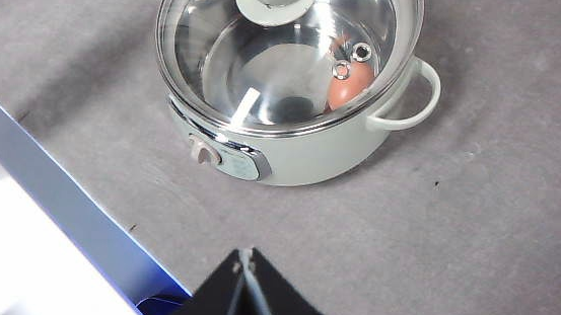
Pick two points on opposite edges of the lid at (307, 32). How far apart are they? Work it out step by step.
True size ≈ 23.7 cm
Edges: (156, 32), (418, 32)
Apparent size = 418 − 156 = 262 px
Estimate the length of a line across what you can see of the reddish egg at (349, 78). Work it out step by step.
True size ≈ 4.8 cm
Edges: (328, 93), (369, 66)
Apparent size = √((369 − 328)² + (93 − 66)²) = 49 px
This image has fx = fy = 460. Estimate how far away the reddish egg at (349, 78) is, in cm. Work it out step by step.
Depth = focal length × true size / apparent size = 460 × 4.8 / 49 = 45.1 cm
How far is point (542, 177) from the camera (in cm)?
46.1
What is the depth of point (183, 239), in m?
0.498
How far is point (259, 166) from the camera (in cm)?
42.0
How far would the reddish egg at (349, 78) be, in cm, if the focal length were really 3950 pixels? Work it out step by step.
Depth = focal length × true size / apparent size = 3950 × 4.8 / 49 = 386.9 cm
